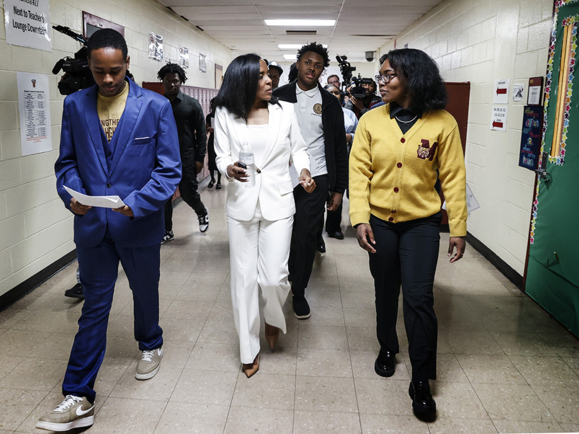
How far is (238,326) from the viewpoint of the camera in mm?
2304

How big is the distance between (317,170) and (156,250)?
1159 mm

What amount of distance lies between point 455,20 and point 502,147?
2332mm

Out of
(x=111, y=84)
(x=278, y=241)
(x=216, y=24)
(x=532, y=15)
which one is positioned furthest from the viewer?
(x=216, y=24)

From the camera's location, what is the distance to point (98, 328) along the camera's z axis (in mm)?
2014

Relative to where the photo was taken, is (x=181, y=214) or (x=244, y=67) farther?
(x=181, y=214)

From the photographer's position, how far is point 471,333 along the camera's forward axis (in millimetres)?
2840

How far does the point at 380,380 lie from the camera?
2336mm

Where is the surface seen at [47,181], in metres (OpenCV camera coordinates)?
(-1.80, -0.26, 3.60)

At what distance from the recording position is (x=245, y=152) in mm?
2051

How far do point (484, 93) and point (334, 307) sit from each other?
2678mm

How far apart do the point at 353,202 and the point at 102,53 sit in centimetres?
119

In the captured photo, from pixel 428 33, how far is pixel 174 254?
503 cm

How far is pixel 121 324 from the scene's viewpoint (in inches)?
113

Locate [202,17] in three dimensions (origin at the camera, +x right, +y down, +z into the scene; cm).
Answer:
(-127, -291, 711)

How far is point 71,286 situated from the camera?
3.47 metres

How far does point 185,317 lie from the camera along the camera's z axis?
300 centimetres

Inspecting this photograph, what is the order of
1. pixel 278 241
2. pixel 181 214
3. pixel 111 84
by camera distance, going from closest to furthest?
pixel 111 84 → pixel 278 241 → pixel 181 214

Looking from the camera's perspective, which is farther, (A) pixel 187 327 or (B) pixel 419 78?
(A) pixel 187 327

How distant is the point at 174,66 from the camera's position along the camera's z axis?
4296mm

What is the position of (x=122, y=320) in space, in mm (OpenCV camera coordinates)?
(-1007, 624, 2929)

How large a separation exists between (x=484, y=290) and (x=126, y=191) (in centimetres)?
263
